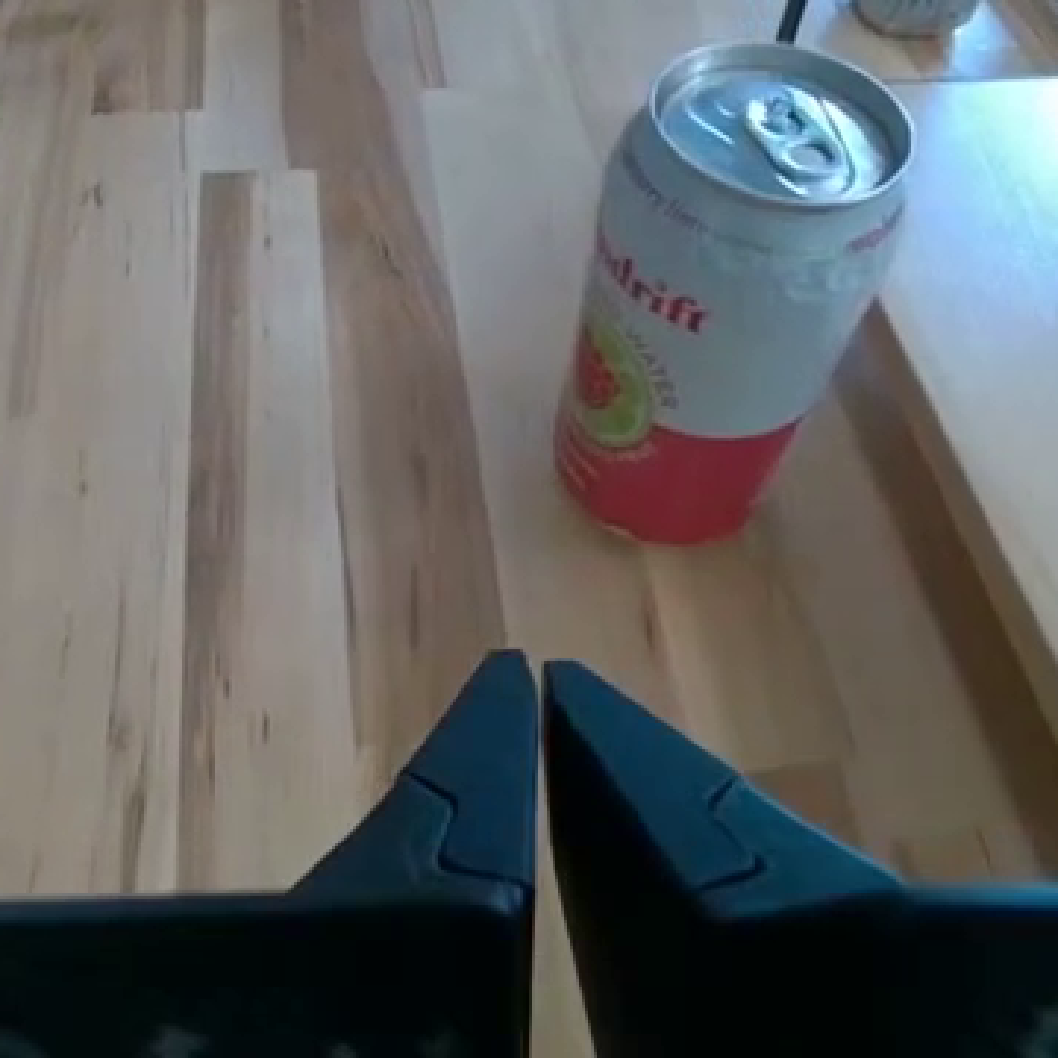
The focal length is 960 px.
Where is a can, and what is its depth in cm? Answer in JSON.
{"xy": [753, 192], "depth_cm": 18.3}
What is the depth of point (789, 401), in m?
0.227
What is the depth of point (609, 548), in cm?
28.3
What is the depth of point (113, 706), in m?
0.249
